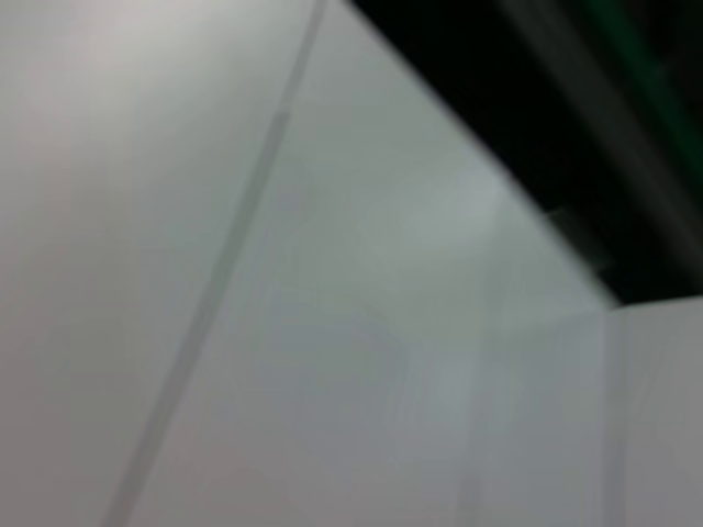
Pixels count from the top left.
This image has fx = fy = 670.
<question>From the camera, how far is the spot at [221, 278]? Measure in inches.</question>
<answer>~19.3in</answer>
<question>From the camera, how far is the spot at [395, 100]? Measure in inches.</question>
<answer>~27.8in</answer>
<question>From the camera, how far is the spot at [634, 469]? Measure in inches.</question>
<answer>~35.2in</answer>
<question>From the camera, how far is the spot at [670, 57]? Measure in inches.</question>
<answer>~93.5in</answer>
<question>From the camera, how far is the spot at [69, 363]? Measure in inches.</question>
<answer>~15.9in</answer>
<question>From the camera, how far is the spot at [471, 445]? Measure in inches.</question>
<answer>~26.0in</answer>
